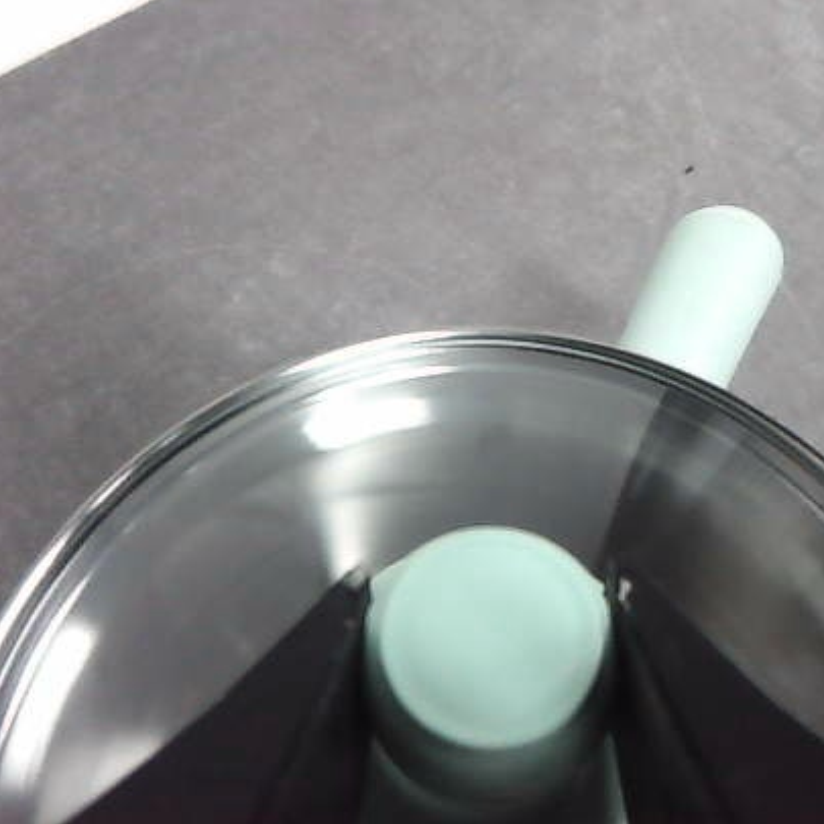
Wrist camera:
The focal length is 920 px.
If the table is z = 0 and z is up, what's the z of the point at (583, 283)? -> Its height is 0 mm.
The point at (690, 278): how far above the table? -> It's 117 mm up.
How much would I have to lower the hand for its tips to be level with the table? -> The drop is 175 mm.
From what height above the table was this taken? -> It's 292 mm up.
